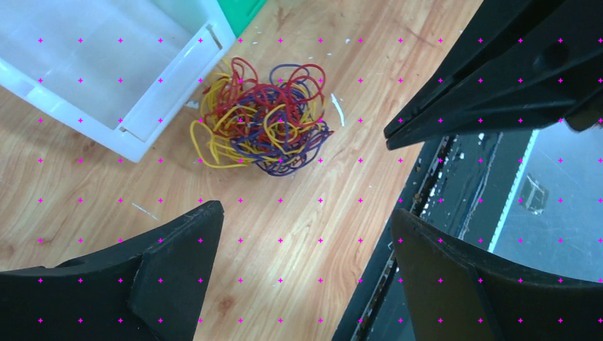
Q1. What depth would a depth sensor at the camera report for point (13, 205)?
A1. 20.9 cm from the camera.

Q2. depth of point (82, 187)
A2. 22.4 cm from the camera.

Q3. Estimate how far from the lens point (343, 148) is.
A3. The camera is 31.0 cm from point (343, 148).

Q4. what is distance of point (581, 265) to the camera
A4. About 46.8 cm from the camera.

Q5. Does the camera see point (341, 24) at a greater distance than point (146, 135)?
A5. yes

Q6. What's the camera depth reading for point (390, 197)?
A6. 33.3 cm or so.

